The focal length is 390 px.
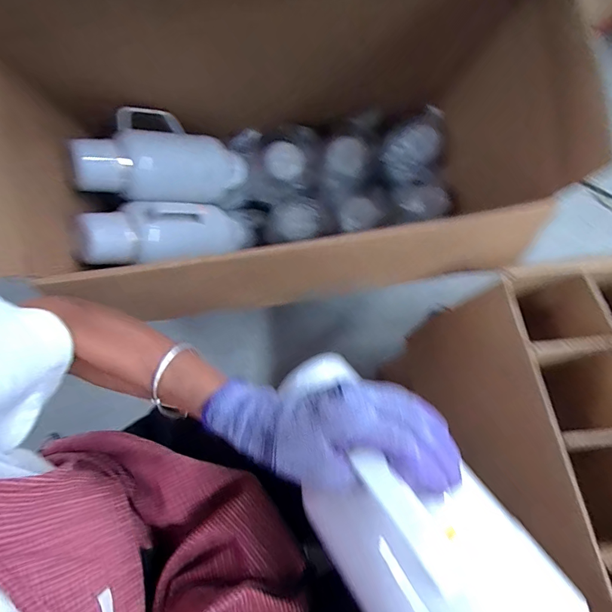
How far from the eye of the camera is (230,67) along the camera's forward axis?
70.2cm

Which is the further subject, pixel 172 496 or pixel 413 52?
pixel 413 52

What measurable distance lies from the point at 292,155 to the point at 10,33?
465mm

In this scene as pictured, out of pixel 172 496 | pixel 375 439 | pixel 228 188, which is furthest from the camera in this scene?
pixel 228 188

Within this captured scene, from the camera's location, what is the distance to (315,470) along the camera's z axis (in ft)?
0.807

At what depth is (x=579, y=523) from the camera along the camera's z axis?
41.1 centimetres

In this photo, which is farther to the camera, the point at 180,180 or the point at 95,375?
the point at 180,180

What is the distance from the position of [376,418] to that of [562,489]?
33.5cm

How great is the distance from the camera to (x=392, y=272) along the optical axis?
604 mm

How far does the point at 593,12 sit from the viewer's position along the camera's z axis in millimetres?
1428

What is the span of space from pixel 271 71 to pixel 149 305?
56.1 cm

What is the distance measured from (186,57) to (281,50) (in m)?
0.223

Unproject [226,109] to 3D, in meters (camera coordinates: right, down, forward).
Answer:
(-0.173, -0.427, 0.843)

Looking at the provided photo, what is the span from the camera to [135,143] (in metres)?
0.628

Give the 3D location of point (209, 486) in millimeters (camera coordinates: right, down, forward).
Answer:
(-98, 183, 393)

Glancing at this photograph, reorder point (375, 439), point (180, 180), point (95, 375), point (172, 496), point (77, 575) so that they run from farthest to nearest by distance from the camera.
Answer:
1. point (180, 180)
2. point (172, 496)
3. point (95, 375)
4. point (77, 575)
5. point (375, 439)

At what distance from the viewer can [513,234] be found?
591 mm

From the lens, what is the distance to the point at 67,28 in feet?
1.242

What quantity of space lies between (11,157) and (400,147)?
0.707 meters

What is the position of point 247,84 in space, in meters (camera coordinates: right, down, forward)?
(-0.118, -0.443, 0.777)

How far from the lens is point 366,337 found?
0.991 metres

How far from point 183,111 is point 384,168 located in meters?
0.444

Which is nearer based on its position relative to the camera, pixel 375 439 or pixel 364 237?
pixel 375 439
